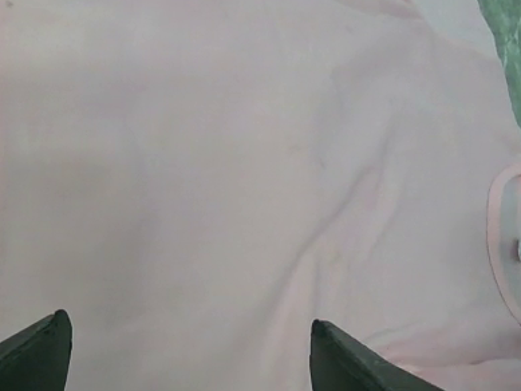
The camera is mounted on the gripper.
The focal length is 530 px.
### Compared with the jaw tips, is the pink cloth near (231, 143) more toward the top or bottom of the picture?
top

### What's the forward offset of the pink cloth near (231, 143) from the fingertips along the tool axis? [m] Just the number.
0.236

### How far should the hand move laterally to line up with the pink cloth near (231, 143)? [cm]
right 1.8

